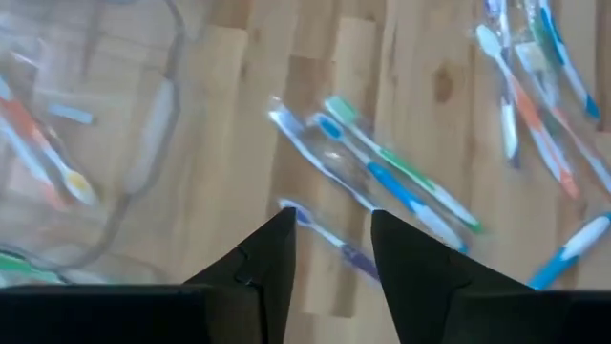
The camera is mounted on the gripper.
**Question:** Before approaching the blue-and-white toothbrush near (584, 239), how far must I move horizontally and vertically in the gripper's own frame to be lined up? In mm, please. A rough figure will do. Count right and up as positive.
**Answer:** (249, -99)

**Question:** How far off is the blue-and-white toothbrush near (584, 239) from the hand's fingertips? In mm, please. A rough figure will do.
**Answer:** 308

